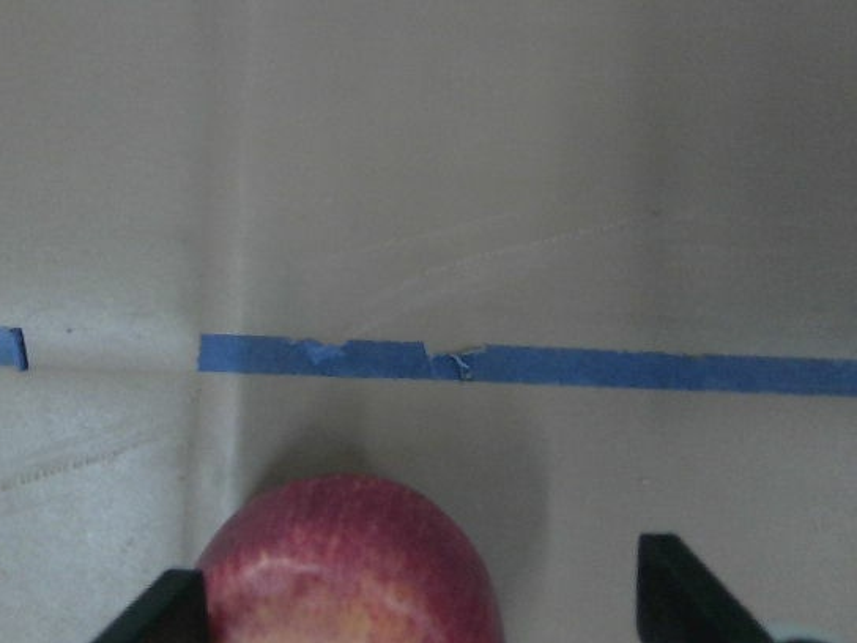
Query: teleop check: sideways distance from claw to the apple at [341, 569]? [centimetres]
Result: 1.5 centimetres left
